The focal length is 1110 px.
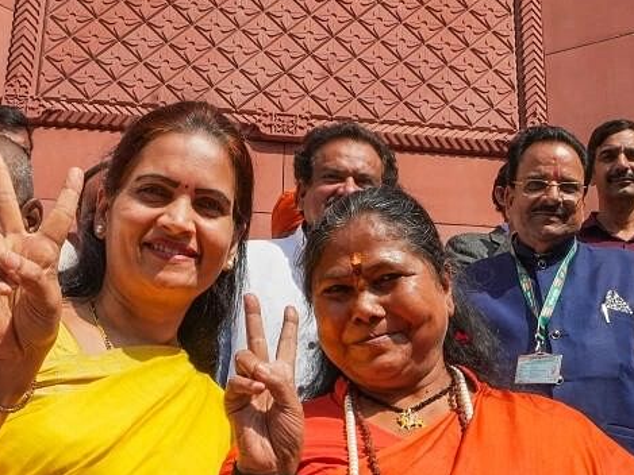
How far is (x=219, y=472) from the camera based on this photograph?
181 centimetres

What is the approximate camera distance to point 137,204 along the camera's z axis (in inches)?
76.2

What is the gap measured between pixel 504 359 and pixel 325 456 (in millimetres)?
677

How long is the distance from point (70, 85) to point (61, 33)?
329 millimetres

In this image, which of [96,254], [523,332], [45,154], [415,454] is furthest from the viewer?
[45,154]

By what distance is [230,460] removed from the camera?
184 centimetres

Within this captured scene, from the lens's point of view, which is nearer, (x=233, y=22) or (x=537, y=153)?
(x=537, y=153)

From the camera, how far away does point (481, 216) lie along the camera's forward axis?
5.77 metres

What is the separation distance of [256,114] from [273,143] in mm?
183

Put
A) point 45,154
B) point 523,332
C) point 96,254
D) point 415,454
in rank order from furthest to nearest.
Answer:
point 45,154
point 523,332
point 96,254
point 415,454

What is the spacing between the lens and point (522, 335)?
2.94 m

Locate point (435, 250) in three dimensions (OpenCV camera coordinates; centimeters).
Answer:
(21, 2, 199)

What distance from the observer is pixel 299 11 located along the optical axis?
6172 millimetres

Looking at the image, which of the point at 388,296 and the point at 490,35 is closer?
the point at 388,296

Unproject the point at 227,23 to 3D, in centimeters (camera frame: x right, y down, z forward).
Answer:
(-48, -115, 610)

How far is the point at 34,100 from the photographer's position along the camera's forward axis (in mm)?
5804

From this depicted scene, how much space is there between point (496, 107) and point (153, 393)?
4.51 metres

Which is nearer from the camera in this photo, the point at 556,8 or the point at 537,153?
the point at 537,153

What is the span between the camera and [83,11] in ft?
19.9

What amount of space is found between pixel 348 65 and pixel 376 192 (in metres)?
4.12

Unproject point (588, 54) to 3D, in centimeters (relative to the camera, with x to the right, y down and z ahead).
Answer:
(149, -100, 605)

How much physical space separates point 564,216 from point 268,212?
2.65 m

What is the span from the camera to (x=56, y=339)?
5.71 ft
